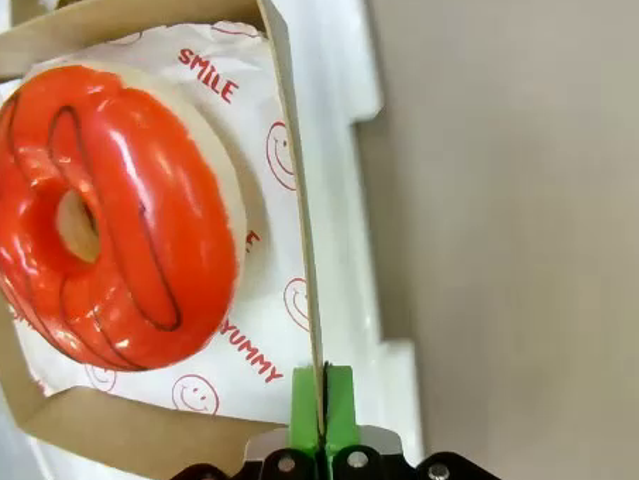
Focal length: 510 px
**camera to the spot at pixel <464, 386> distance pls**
It's about 0.243 m away.

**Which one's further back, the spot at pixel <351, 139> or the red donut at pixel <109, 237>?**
It would be the spot at pixel <351, 139>.

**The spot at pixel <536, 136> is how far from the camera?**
0.206 m or so.

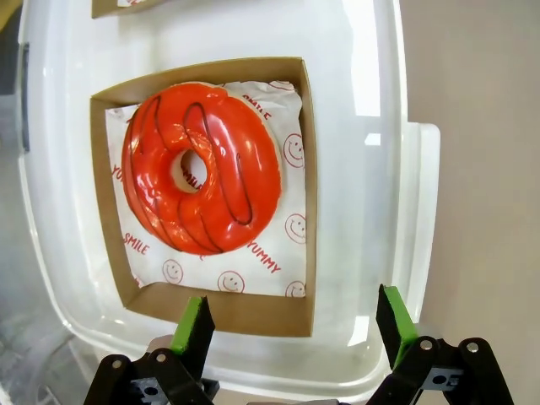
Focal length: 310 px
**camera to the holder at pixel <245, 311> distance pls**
It's about 0.181 m away.

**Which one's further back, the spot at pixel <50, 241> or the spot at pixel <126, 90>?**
It would be the spot at pixel <50, 241>.

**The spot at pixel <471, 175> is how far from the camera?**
0.147 m or so.

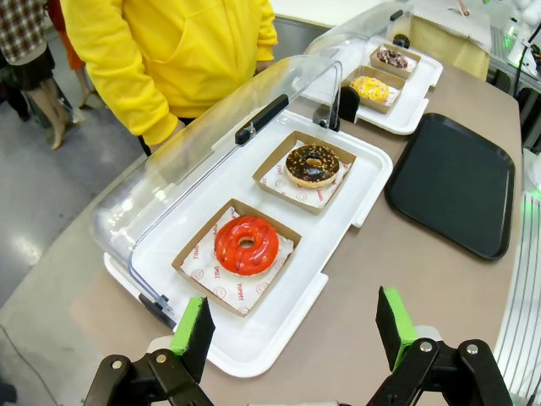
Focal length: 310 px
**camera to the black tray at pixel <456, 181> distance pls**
It's about 0.537 m away.

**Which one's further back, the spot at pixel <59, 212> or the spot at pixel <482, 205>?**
It would be the spot at pixel <59, 212>.

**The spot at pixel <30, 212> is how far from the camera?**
1.657 m or so.

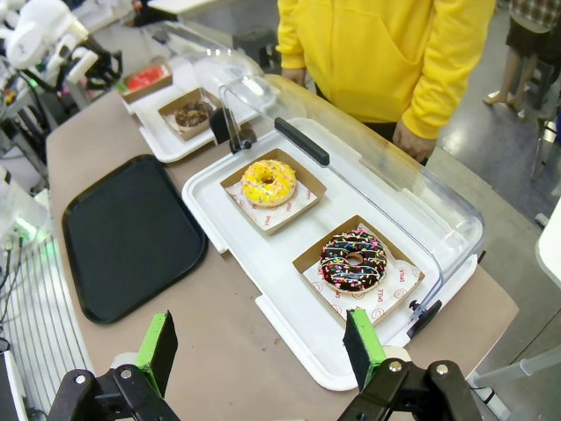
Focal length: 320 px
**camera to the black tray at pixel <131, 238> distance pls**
It's about 0.552 m away.

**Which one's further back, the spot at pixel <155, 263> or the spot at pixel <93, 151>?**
It would be the spot at pixel <93, 151>.

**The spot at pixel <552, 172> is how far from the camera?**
1.532 m or so.

